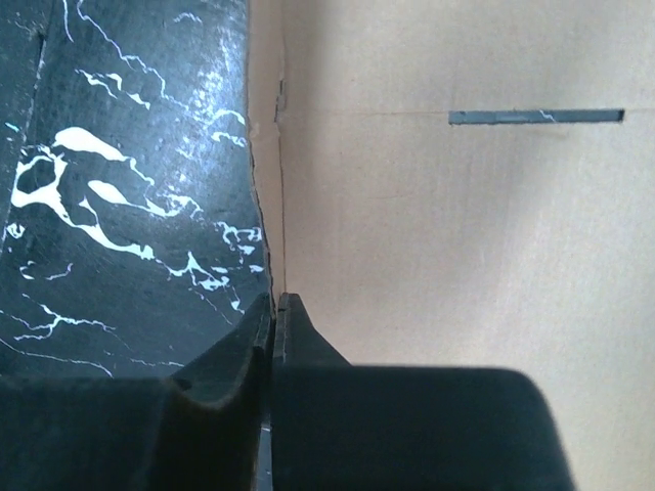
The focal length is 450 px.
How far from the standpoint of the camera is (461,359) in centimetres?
18.8

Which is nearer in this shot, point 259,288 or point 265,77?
point 265,77

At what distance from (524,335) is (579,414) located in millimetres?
49

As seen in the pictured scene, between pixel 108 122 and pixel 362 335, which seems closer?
pixel 108 122

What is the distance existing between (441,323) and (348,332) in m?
0.038

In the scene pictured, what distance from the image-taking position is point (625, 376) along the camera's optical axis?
0.191 m

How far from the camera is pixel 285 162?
0.162 metres

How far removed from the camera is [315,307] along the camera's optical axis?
0.590ft

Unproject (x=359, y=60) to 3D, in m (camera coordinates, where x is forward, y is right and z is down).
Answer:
(0.151, 0.011, -0.062)

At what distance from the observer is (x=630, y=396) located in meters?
0.194

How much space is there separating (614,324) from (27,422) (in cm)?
20.6

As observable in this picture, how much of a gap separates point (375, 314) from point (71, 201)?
0.127 meters

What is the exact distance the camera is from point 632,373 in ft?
0.625

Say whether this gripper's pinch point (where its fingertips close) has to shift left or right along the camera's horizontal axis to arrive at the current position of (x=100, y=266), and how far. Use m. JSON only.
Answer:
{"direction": "left", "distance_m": 0.074}

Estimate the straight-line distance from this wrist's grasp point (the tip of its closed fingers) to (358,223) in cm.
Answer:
4.5

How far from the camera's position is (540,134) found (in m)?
0.160

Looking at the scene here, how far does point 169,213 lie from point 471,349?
0.133 m

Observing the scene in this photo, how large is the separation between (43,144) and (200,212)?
6.3 centimetres

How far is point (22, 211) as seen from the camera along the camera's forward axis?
165 millimetres

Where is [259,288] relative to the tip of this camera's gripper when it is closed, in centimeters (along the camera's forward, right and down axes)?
(2.9, -1.0, -0.2)

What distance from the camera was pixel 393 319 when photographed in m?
0.182

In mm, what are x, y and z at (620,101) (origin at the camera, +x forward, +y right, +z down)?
(157, 99, -49)

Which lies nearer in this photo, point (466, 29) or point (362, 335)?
point (466, 29)

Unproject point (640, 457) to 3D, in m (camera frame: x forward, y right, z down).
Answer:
(0.205, 0.140, 0.095)

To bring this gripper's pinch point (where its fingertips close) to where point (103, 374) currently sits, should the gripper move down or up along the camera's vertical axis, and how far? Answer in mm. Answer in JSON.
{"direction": "down", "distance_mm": 38}
